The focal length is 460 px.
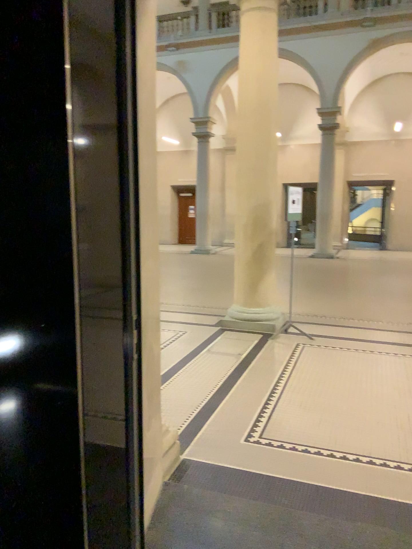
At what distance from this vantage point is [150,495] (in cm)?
235

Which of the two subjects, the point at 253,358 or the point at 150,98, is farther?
the point at 253,358

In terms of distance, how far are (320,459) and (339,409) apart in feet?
2.52

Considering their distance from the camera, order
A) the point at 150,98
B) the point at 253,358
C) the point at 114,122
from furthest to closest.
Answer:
the point at 253,358 > the point at 150,98 > the point at 114,122

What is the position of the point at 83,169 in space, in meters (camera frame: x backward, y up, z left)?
(-1.54, 0.33, 0.41)

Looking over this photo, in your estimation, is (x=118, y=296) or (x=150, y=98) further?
(x=150, y=98)

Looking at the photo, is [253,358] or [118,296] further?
[253,358]

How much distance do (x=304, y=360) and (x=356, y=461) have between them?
1.87 m

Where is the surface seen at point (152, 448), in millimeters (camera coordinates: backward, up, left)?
(-2332, -919, 270)

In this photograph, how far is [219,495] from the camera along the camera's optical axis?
246 centimetres

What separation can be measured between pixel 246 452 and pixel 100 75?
234 cm

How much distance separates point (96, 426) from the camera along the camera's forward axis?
303 cm

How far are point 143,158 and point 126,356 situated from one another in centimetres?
94

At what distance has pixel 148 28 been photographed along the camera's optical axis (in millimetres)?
2080

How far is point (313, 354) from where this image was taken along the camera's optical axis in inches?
190

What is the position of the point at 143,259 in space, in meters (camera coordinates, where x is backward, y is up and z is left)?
(-2.22, 0.04, 0.30)

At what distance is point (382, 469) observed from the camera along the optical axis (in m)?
2.68

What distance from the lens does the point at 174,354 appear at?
191 inches

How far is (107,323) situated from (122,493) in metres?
0.78

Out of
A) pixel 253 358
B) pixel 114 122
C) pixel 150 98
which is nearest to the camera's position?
pixel 114 122

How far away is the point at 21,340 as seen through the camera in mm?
1563

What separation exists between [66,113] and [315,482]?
229cm

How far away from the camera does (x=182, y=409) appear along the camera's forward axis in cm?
349
